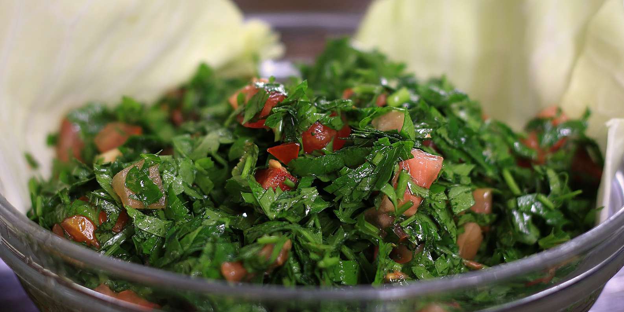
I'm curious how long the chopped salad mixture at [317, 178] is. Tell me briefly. 165 mm end to end.
